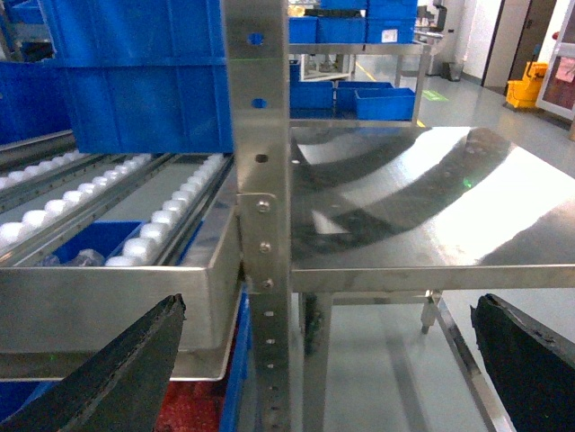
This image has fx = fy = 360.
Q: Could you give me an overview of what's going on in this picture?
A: A shiny metal table stands on the right, joined to an upright metal post with holes and bolts in it. On the left are sloping tracks with rows of white rollers, with blue bins above and behind them. The dark tips of a gripper poke in at the lower left and right, and a pale floor stretches into the background.
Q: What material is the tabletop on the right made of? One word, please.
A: Metal
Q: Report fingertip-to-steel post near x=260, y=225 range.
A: about 26.6 centimeters
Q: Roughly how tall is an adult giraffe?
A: About 4.5 to 5.5 metres
